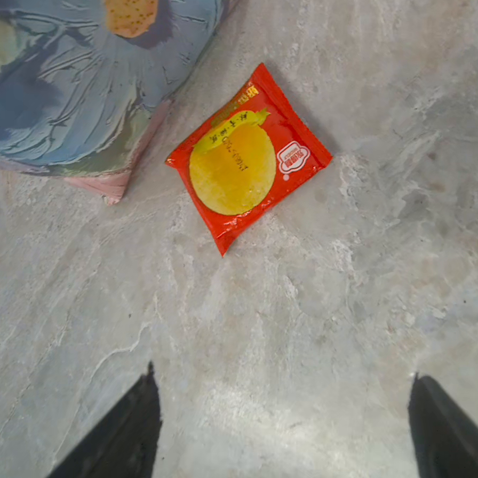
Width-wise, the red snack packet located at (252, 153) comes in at 0.089 metres.
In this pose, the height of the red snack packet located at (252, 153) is 0.024 metres.
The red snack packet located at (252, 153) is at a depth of 0.241 metres.
